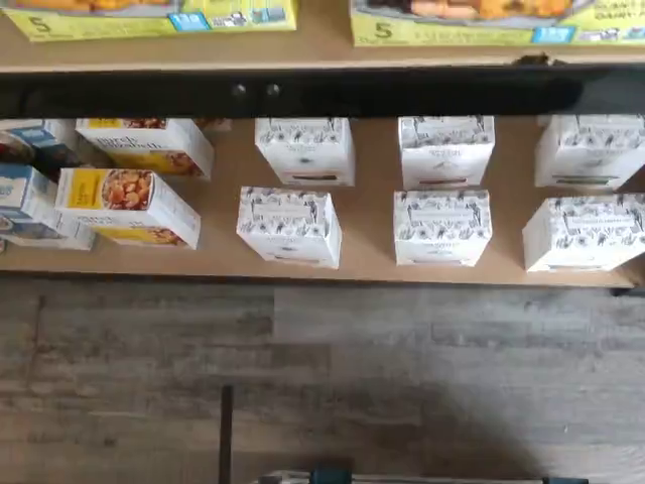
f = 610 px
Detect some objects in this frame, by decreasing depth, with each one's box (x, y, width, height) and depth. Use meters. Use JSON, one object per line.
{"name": "white yellow food box", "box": [77, 118, 138, 60], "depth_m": 0.900}
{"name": "white yellow food box", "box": [255, 118, 100, 69], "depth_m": 0.864}
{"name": "white yellow food box", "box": [0, 163, 95, 87], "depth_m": 0.850}
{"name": "white yellow food box", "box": [398, 116, 97, 74], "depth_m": 0.825}
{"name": "white yellow food box", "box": [55, 168, 146, 81], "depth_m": 0.813}
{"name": "white yellow food box", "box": [237, 187, 105, 81], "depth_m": 0.796}
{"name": "white yellow food box", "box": [535, 115, 110, 76], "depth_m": 0.793}
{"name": "white floral box", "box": [394, 191, 99, 75], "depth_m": 0.768}
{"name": "white floral box", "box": [523, 194, 122, 77], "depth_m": 0.748}

